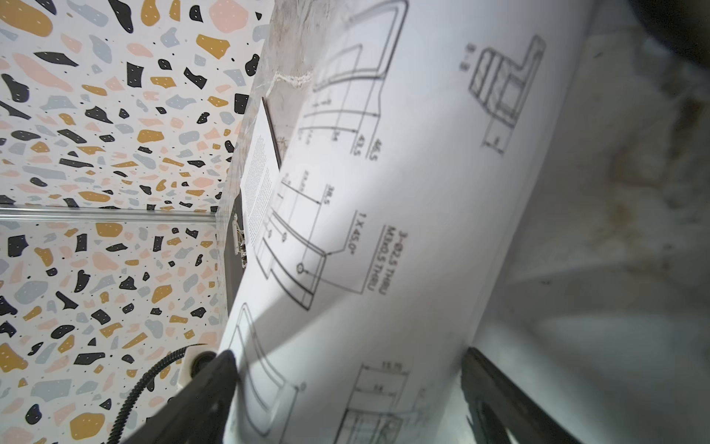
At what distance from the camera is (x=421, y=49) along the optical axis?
2.66 inches

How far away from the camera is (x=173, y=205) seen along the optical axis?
862mm

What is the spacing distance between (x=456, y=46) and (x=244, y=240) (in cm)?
49.9

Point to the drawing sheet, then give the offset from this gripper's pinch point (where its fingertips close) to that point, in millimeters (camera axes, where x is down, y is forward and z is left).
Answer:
(384,230), offset (-48, -25, -11)

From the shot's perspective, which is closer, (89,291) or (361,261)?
(361,261)

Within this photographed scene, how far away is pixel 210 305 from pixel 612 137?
3.307ft

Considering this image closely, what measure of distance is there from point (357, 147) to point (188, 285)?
3.222 ft

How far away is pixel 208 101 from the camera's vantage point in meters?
0.560

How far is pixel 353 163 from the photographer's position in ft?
0.233

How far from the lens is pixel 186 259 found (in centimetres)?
87.4

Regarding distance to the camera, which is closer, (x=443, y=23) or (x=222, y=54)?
(x=443, y=23)

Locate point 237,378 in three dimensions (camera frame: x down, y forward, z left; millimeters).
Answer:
(54, 90, 40)

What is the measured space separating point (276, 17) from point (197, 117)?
332 mm

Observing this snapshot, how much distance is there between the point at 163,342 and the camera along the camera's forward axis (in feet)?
2.494

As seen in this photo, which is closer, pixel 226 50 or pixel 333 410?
pixel 333 410

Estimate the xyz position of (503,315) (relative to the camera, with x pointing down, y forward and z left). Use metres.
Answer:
(0.038, 0.104, -0.065)

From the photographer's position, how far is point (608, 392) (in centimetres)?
7.8

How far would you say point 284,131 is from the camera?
33.5cm
